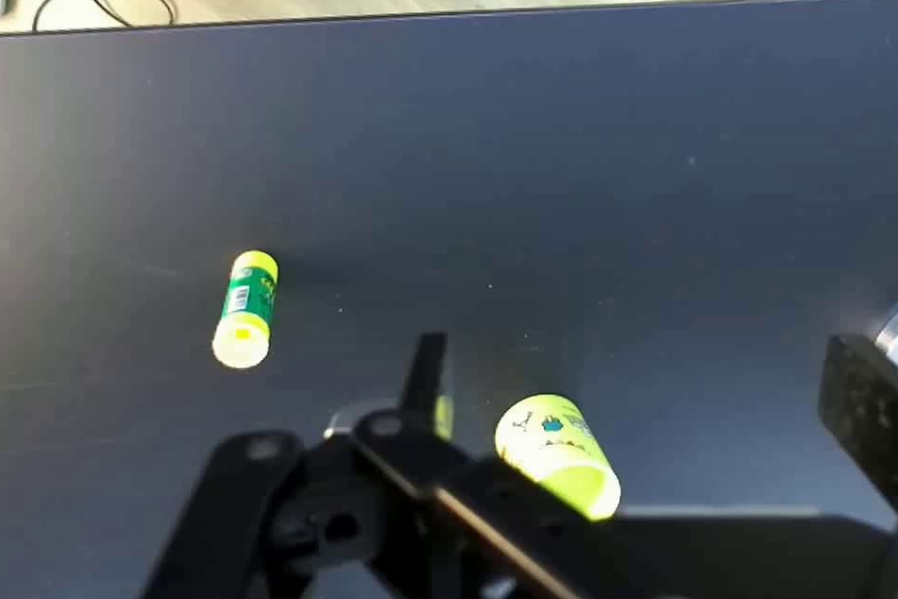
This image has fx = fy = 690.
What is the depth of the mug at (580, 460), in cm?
59.4
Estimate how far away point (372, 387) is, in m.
0.58
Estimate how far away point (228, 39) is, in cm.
44.9
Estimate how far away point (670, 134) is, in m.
0.55
